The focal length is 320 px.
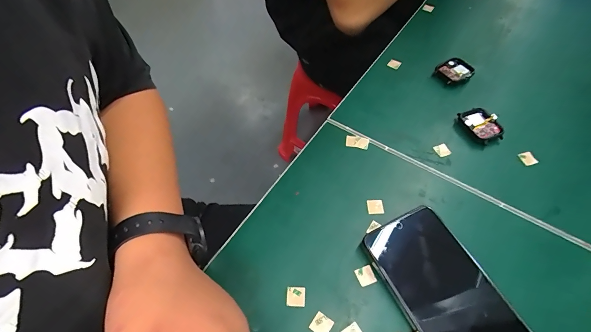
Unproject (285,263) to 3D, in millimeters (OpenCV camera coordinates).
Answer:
(-9, 88, 285)

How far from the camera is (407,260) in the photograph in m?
0.275

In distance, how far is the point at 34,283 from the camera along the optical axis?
0.184 m

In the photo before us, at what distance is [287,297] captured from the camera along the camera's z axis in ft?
0.884

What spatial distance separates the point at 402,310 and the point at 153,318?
0.184 m

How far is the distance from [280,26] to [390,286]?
0.648m

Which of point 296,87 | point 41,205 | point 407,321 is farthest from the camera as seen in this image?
point 296,87

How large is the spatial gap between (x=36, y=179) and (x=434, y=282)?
28.8 centimetres

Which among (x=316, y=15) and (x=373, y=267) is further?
(x=316, y=15)

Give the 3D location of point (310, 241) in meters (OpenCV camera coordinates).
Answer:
(0.014, 0.072, 0.300)

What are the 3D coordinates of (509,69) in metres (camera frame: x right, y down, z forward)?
(0.394, -0.179, 0.582)

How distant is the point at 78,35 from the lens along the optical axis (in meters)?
0.214

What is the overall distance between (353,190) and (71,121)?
0.245 metres

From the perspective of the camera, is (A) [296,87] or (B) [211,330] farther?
(A) [296,87]

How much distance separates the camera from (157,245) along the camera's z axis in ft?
0.757

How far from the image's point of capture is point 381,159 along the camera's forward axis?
348 millimetres

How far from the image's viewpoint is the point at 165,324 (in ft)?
0.610

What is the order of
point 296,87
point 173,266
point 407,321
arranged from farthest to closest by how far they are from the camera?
point 296,87 → point 407,321 → point 173,266

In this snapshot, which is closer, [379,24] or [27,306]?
[27,306]

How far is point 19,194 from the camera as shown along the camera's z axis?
16.7 cm

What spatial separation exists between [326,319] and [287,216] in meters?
0.098

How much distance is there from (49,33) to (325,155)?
0.255m

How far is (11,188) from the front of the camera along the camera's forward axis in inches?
6.41
